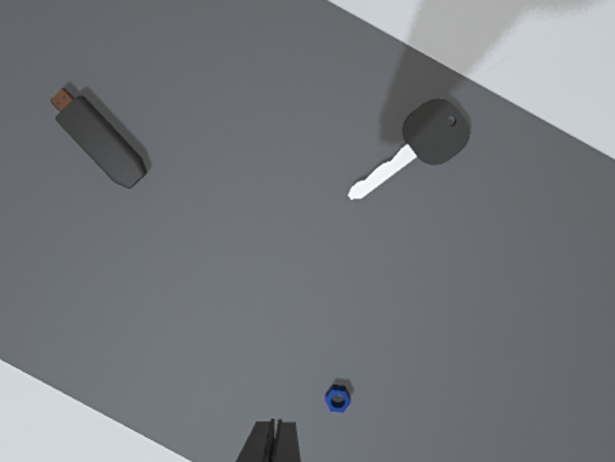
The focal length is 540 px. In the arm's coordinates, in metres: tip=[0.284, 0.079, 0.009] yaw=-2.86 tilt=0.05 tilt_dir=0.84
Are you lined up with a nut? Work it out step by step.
Nut: pixel (337, 405)
Spot straight below the gripper: (307, 290)
Error right in the picture ≈ 0.014 m
Error up in the picture ≈ -0.050 m
Picture right, in the arm's axes = (cos(yaw), sin(yaw)) = (cos(-2.86), sin(-2.86)) = (-0.961, -0.278)
Picture up, in the arm's axes = (-sin(yaw), cos(yaw)) = (0.278, -0.961)
Move = error right · picture right + error up · picture up = 0.014 · (-0.961, -0.278) + (-0.050) · (0.278, -0.961) = (-0.027, 0.044) m
Target = tip + move = (0.284, 0.079) + (-0.027, 0.044) = (0.257, 0.123) m
Length of the move = √((-0.027)² + 0.044²) = 0.052 m
Lined up (within 0.02 m)? 0.052 ≥ 0.02, so no
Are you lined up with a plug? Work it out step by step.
Plug: pixel (98, 139)
Spot straight below the gripper: (307, 290)
Error right in the picture ≈ -0.085 m
Error up in the picture ≈ 0.063 m
Picture right, in the arm's axes = (cos(yaw), sin(yaw)) = (cos(-2.86), sin(-2.86)) = (-0.961, -0.278)
Picture up, in the arm's axes = (-sin(yaw), cos(yaw)) = (0.278, -0.961)
Move = error right · picture right + error up · picture up = -0.085 · (-0.961, -0.278) + 0.063 · (0.278, -0.961) = (0.099, -0.037) m
Target = tip + move = (0.284, 0.079) + (0.099, -0.037) = (0.383, 0.042) m
Length of the move = √(0.099² + (-0.037)²) = 0.106 m
Lined up (within 0.02 m)? 0.106 ≥ 0.02, so no
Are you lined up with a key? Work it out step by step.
Key: pixel (422, 141)
Spot straight below the gripper: (307, 290)
Error right in the picture ≈ 0.046 m
Error up in the picture ≈ 0.065 m
Picture right, in the arm's axes = (cos(yaw), sin(yaw)) = (cos(-2.86), sin(-2.86)) = (-0.961, -0.278)
Picture up, in the arm's axes = (-sin(yaw), cos(yaw)) = (0.278, -0.961)
Move = error right · picture right + error up · picture up = 0.046 · (-0.961, -0.278) + 0.065 · (0.278, -0.961) = (-0.026, -0.075) m
Target = tip + move = (0.284, 0.079) + (-0.026, -0.075) = (0.258, 0.004) m
Length of the move = √((-0.026)² + (-0.075)²) = 0.079 m
Lined up (within 0.02 m)? 0.079 ≥ 0.02, so no
